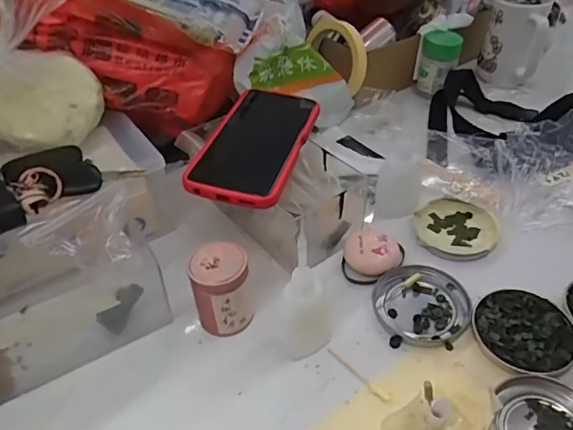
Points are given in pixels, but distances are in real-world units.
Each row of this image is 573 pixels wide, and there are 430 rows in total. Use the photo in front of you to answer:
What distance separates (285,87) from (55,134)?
24.9 centimetres

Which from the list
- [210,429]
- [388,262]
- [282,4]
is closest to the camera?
[210,429]

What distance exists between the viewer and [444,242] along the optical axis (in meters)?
0.468

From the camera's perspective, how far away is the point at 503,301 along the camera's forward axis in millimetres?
399

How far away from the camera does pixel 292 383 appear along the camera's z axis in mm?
364

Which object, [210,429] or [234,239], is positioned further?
[234,239]

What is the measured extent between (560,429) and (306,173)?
0.313m

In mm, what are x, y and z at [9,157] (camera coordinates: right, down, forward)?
(-231, -48, 426)

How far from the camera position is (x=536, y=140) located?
526 millimetres

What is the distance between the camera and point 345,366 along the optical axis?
0.369m

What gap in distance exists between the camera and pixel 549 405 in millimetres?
336

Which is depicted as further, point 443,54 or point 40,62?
point 443,54

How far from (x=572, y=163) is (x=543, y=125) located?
0.058 meters

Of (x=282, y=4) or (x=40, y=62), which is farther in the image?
(x=282, y=4)

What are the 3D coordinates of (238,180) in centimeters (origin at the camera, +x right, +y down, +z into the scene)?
(-6.6, -4.7, 67.8)

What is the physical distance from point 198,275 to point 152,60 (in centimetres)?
25.0

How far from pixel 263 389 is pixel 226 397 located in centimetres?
2.7

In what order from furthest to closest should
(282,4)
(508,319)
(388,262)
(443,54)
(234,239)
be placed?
(443,54) → (282,4) → (234,239) → (388,262) → (508,319)

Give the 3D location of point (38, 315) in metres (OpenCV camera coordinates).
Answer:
(-0.202, 0.082, 0.414)

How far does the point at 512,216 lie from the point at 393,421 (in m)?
0.265

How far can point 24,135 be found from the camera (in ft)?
1.407

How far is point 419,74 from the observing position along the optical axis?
2.215 ft

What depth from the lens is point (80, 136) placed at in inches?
17.16
